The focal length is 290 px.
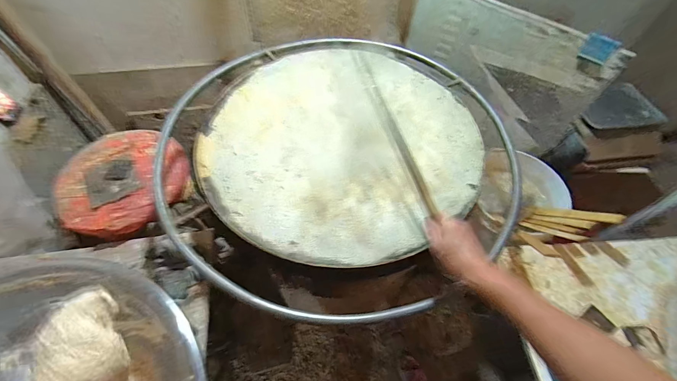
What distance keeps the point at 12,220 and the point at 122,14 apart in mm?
663

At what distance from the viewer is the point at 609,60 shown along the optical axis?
0.727 meters

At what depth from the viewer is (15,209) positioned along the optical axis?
28.51 inches

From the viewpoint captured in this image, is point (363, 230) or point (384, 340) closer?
point (363, 230)

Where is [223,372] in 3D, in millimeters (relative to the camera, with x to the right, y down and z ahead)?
(-436, 695, 1111)

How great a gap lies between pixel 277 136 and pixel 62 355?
48.3 cm

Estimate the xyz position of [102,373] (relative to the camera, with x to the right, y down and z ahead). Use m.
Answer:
(-0.272, 0.211, 0.336)

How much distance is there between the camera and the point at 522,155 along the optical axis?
87.0 centimetres

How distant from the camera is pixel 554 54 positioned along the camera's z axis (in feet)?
2.677

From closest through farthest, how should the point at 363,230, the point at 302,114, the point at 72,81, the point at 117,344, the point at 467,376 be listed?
the point at 117,344 < the point at 363,230 < the point at 302,114 < the point at 72,81 < the point at 467,376

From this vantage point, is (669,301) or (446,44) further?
(446,44)

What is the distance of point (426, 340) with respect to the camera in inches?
40.39

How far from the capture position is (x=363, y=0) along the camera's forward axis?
0.922 meters

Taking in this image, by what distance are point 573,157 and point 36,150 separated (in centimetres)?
182.8

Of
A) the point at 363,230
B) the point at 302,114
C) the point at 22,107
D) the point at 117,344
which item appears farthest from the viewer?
the point at 22,107

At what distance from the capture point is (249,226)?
1.782 feet

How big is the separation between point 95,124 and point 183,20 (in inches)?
20.07

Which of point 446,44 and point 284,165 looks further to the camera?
point 446,44

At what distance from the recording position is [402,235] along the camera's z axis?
54.2cm

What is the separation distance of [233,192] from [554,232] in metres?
0.750

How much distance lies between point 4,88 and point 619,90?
204.5 cm

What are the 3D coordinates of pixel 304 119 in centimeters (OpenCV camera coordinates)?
(-8.0, -16.6, 68.4)

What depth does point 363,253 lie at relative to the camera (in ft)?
1.724
